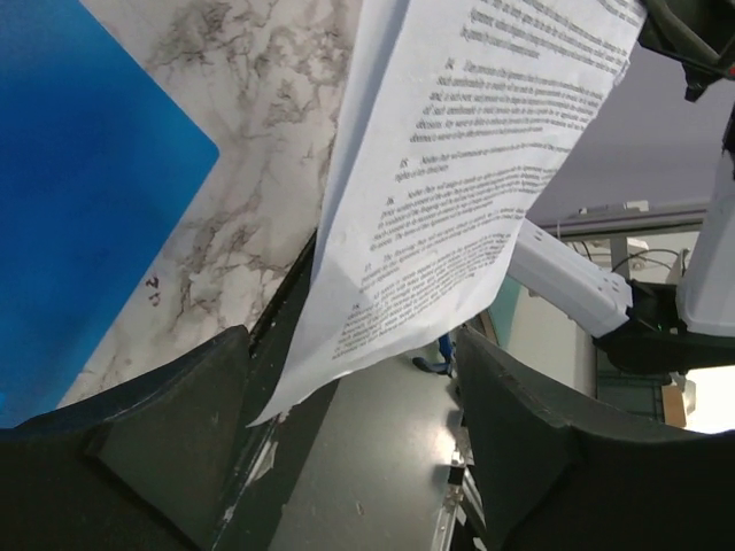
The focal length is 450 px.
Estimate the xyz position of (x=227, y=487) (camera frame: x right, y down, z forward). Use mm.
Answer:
(-112, 162, 350)

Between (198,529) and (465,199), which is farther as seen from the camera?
(465,199)

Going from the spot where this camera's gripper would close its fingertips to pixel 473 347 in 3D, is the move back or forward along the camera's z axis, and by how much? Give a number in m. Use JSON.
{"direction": "back", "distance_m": 0.027}

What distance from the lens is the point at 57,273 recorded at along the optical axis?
0.25m

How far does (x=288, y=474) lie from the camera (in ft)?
1.35

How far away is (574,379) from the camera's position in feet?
7.99

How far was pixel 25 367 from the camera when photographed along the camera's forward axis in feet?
0.78

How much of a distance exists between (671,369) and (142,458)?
543mm

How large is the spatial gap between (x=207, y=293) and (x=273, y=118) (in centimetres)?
18.2

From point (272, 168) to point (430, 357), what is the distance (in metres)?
0.42

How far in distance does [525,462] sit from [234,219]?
0.34 meters

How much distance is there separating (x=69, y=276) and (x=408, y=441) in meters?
0.50

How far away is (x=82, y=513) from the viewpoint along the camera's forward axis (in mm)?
62

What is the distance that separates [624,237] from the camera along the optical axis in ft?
2.44

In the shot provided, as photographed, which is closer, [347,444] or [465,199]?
[465,199]

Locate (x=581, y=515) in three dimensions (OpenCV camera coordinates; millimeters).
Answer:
(29, 33, 62)

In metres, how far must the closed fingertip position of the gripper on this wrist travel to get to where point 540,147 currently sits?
0.14

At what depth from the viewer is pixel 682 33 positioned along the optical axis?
0.23 meters

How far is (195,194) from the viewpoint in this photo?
33.9 cm

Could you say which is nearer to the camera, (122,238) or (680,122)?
(122,238)

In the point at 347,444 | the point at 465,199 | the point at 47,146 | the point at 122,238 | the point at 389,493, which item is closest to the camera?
the point at 465,199

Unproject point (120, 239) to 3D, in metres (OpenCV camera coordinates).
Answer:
(-0.160, -0.026, 0.283)

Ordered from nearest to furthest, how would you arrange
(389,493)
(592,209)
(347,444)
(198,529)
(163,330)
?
1. (198,529)
2. (163,330)
3. (347,444)
4. (389,493)
5. (592,209)

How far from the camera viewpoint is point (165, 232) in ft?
1.02

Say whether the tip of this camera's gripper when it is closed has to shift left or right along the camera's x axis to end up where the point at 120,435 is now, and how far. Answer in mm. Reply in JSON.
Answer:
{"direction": "left", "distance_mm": 33}

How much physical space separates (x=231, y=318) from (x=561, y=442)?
331 mm

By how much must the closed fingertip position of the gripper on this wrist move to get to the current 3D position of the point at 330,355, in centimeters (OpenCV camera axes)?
(-0.9, 0.9, 2.2)
